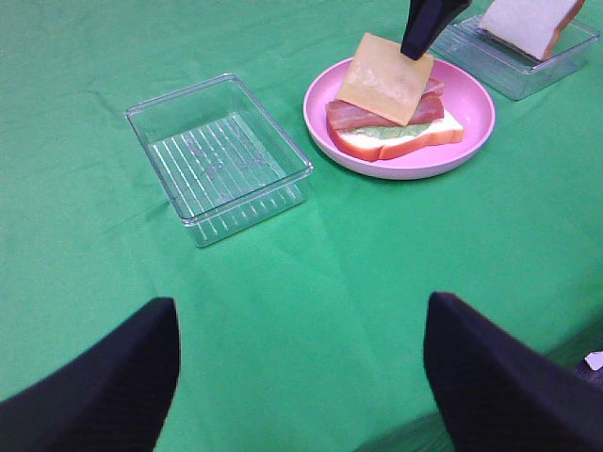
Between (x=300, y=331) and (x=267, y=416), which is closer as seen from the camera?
(x=267, y=416)

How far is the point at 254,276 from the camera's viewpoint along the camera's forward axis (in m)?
0.420

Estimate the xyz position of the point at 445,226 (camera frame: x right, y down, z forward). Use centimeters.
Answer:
(14.0, 2.0, 44.8)

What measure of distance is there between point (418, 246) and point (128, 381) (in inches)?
14.73

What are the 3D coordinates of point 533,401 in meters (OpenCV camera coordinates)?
(0.036, 0.030, 0.072)

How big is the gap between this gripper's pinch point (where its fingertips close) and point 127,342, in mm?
45

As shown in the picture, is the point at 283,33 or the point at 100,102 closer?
the point at 100,102

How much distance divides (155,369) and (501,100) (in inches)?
22.38

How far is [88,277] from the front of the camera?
42.7 centimetres

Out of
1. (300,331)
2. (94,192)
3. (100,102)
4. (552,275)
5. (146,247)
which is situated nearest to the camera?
(300,331)

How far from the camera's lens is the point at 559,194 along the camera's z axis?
1.538ft

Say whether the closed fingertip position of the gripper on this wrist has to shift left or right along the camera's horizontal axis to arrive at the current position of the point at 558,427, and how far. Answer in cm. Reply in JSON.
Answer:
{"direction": "right", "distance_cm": 3.6}

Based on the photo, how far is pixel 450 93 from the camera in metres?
0.563

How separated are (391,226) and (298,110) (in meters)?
0.206

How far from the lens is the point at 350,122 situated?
0.507 m

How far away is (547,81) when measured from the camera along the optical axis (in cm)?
57.4

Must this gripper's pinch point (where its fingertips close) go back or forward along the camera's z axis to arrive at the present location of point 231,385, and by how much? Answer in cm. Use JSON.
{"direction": "forward", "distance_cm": 23.7}

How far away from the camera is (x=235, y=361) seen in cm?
36.9

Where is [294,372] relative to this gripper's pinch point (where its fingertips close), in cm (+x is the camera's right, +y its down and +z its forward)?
(-0.4, 9.8, 24.1)

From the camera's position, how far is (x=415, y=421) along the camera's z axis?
0.343m

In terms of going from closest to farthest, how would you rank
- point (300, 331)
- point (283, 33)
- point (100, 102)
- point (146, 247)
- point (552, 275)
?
point (300, 331) → point (552, 275) → point (146, 247) → point (100, 102) → point (283, 33)

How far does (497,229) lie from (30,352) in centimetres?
42.3

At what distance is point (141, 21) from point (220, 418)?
24.68 inches

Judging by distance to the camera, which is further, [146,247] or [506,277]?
[146,247]

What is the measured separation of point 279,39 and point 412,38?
271 mm

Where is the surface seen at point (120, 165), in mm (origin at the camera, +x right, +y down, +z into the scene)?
(-201, -45, 524)

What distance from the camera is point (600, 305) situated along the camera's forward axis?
15.82 inches
